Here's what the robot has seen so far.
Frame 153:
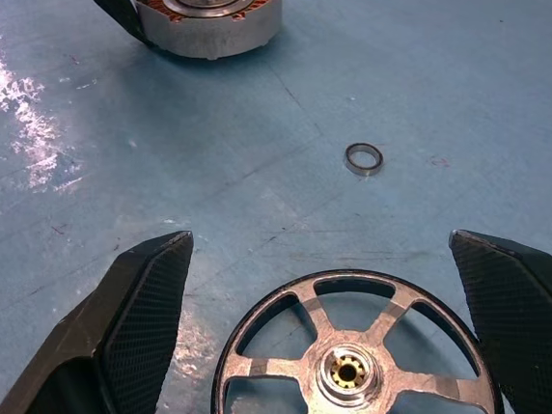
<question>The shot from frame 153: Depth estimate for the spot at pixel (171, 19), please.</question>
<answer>approximately 232 millimetres</answer>
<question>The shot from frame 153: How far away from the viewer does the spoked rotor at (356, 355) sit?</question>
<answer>approximately 118 millimetres</answer>
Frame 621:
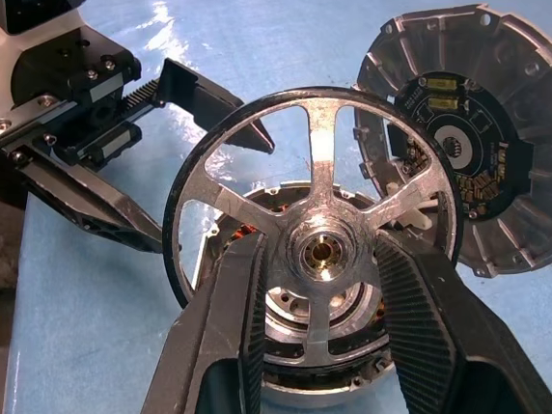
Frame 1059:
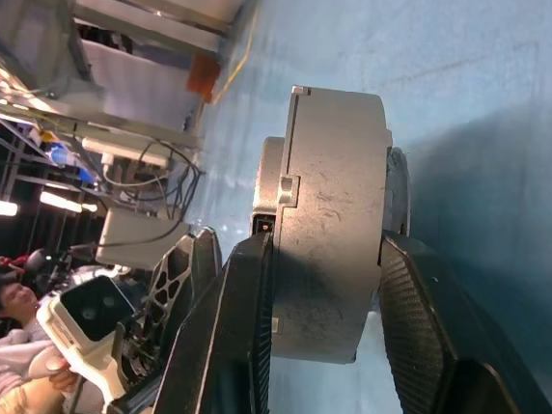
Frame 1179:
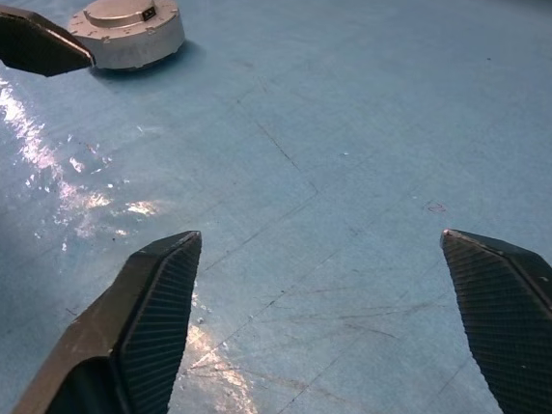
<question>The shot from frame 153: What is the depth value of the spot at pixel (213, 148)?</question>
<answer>approximately 205 millimetres</answer>
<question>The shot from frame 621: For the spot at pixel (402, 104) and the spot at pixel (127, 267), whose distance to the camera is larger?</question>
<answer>the spot at pixel (127, 267)</answer>
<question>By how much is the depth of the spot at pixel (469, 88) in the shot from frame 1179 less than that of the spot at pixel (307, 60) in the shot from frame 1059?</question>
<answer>53 millimetres</answer>
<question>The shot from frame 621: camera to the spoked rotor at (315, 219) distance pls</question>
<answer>approximately 99 millimetres</answer>
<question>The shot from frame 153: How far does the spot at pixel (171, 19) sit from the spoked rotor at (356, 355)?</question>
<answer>approximately 217 millimetres</answer>
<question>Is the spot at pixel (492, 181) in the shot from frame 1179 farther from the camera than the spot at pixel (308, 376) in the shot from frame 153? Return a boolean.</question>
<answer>true</answer>
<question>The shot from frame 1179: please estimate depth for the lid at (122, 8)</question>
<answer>approximately 316 millimetres</answer>
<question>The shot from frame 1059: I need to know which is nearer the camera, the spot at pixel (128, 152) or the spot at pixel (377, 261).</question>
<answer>the spot at pixel (377, 261)</answer>
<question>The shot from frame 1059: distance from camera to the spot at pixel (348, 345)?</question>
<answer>approximately 99 millimetres</answer>
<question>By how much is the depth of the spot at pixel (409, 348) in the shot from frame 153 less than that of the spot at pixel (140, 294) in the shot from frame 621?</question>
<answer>35 millimetres</answer>
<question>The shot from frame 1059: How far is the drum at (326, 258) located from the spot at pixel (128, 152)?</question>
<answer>approximately 925 millimetres</answer>
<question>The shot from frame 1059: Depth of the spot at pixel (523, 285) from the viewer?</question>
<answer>approximately 111 millimetres</answer>
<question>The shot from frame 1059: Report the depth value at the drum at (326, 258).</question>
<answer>approximately 90 millimetres</answer>
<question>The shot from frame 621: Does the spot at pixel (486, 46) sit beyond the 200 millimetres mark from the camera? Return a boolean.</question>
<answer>false</answer>
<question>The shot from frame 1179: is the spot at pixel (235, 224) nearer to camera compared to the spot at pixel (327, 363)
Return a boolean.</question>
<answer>false</answer>
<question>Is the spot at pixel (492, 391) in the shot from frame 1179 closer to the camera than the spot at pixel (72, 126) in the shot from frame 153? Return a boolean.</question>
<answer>true</answer>
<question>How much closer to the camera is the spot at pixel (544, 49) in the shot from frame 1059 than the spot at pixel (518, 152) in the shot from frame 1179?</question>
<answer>119 millimetres</answer>
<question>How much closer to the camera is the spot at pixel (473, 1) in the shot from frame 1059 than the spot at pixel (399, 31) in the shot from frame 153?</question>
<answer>135 millimetres</answer>
